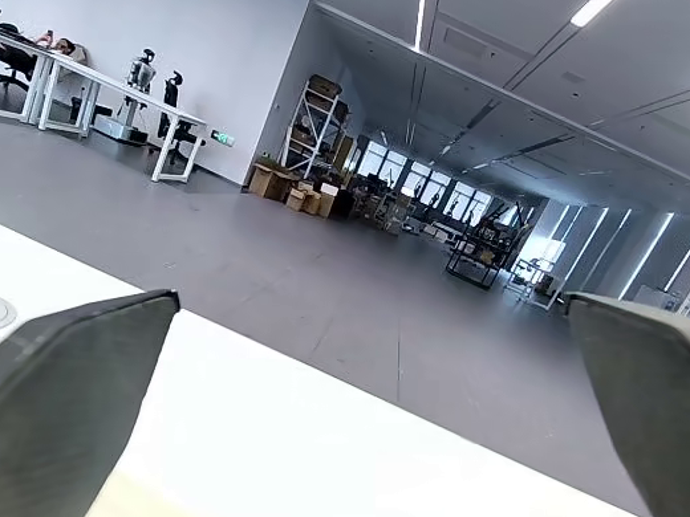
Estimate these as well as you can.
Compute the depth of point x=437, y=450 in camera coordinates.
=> 35.2 cm
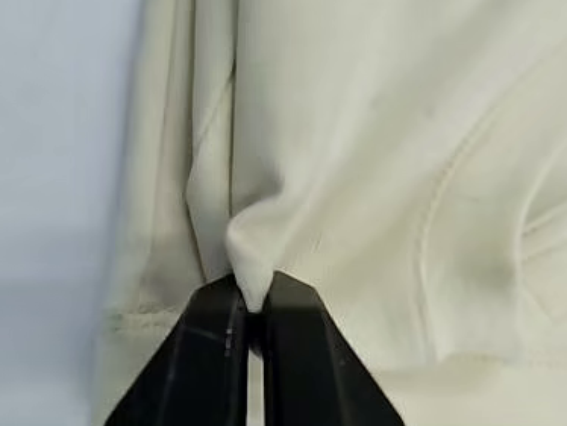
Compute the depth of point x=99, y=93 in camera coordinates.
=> 10.4 cm
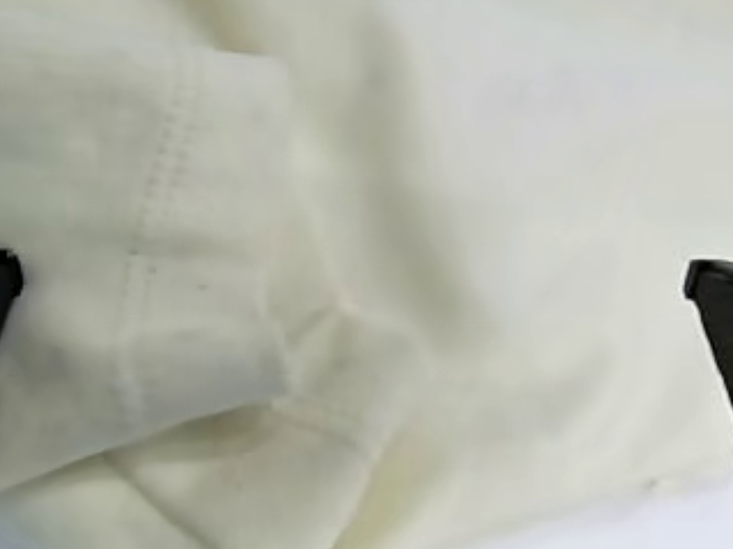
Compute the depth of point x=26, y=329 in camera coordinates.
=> 9.3 cm
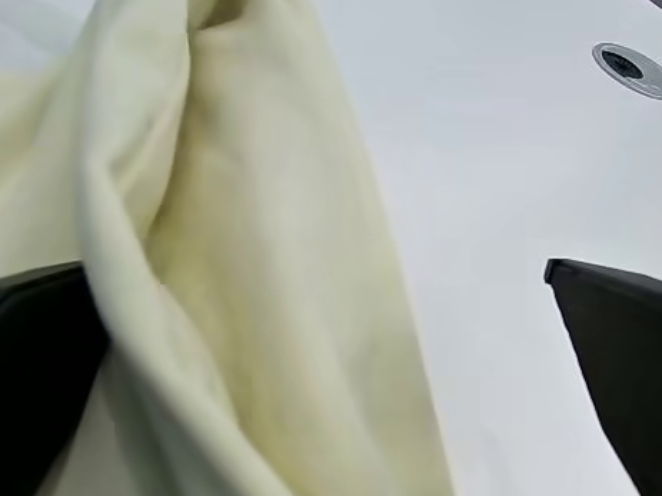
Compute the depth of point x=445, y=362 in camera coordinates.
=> 13.1 cm
